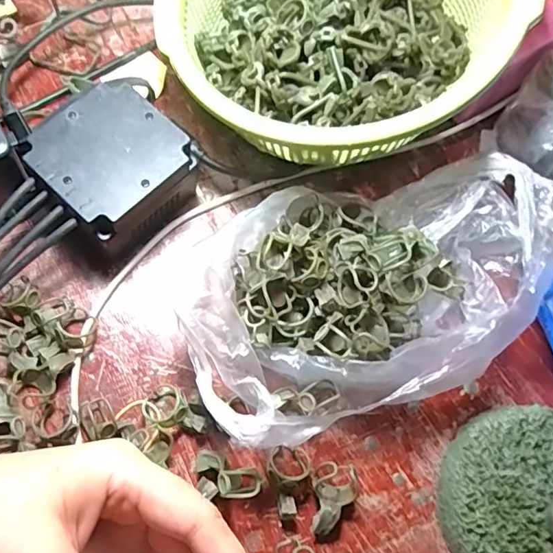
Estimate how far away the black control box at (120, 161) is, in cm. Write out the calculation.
Edge pixels: (68, 101), (170, 216)
Actual size ≈ 9.3 cm
Apparent size = √((170 - 68)² + (216 - 101)²) = 154 px
Focal length ≈ 510 px
Distance from the camera = focal length × actual size / apparent size = 510 × 9.3 / 154 = 30.8 cm
